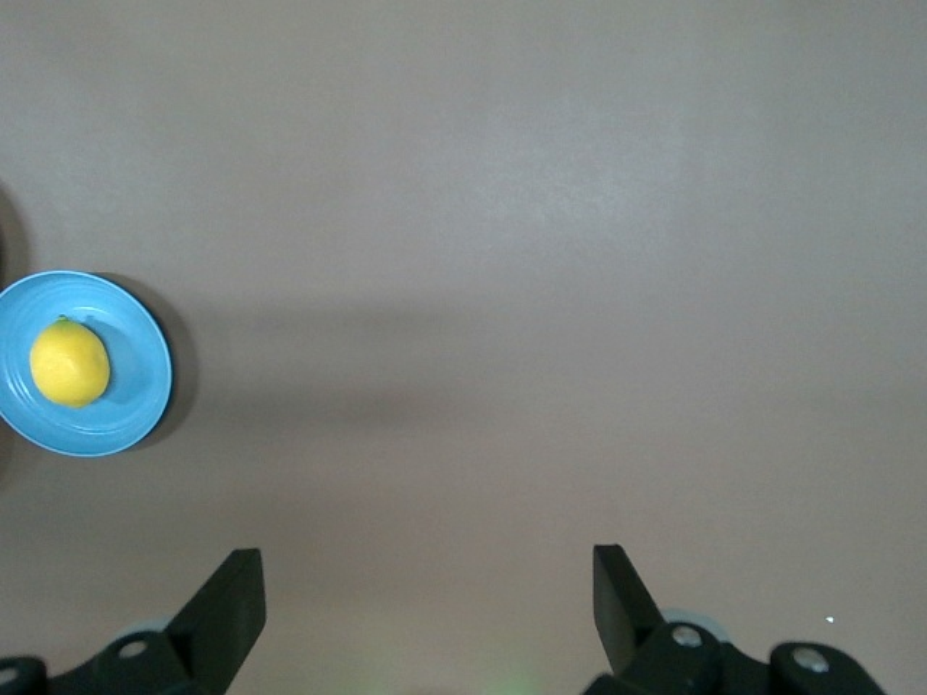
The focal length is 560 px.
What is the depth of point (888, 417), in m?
0.609
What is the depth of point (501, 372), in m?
0.600
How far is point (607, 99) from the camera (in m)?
0.547
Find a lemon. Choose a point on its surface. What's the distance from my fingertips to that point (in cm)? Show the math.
Where the fingertips would meet: at (430, 553), depth ≈ 16.4 cm
Lemon: at (70, 364), depth ≈ 53.3 cm
Forward = object depth - fingertip depth = 53.3 - 16.4 = 36.9 cm
Right of the fingertips ≈ -37.0 cm
Down from the fingertips ≈ -4.6 cm
Total distance = √(forward² + right² + down²) = √(36.9² + (-37.0)² + (-4.6)²) = 52.5 cm
